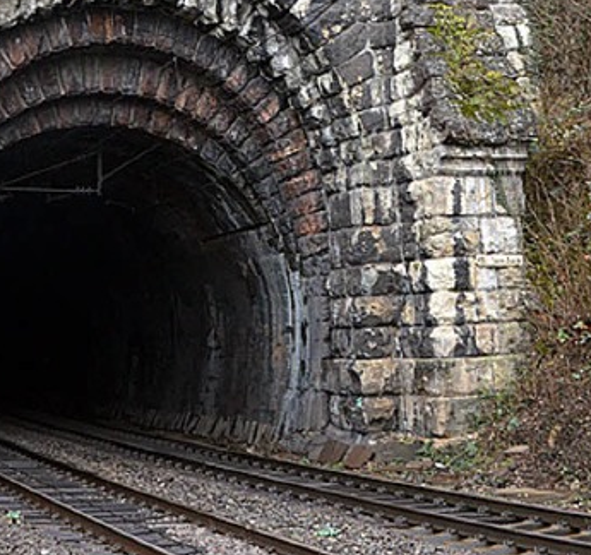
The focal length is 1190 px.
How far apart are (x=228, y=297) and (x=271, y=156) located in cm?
381

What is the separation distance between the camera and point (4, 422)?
77.5 ft

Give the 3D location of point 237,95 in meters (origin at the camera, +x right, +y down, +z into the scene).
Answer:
(-0.72, -2.26, 14.84)

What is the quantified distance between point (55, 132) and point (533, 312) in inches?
260

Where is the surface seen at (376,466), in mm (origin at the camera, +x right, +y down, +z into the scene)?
(928, 2184, 13601)

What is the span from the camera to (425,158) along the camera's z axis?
13685 mm

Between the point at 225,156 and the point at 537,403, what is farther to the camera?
the point at 225,156

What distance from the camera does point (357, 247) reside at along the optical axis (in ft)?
47.2

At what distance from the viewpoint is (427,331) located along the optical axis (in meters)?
13.6

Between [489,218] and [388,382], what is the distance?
2.28m

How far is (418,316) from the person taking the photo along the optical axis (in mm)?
13778

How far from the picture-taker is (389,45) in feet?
46.6

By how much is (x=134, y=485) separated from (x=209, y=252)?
5.78 m

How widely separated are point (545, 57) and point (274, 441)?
6.64 metres

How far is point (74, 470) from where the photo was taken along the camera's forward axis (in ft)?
47.0

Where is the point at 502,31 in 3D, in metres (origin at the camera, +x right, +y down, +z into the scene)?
(2.56, -3.04, 14.64)

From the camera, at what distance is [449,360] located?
44.0ft

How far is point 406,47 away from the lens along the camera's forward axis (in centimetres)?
1404

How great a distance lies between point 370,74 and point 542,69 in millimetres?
3657
